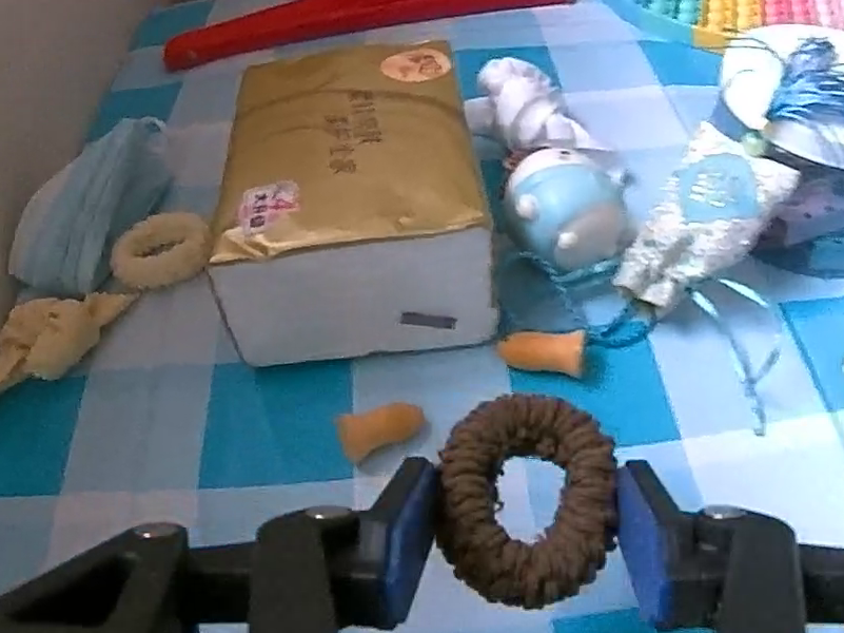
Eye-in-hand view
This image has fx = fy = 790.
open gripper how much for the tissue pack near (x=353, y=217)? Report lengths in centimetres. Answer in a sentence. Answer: Side to side, the width of the tissue pack near (x=353, y=217) is about 9.5 cm.
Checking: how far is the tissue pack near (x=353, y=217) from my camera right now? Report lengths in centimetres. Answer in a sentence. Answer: From the viewpoint of this photo, the tissue pack near (x=353, y=217) is 25.5 cm away.
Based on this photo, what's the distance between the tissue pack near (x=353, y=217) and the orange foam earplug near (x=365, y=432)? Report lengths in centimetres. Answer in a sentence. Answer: The straight-line distance between the tissue pack near (x=353, y=217) and the orange foam earplug near (x=365, y=432) is 7.1 cm.
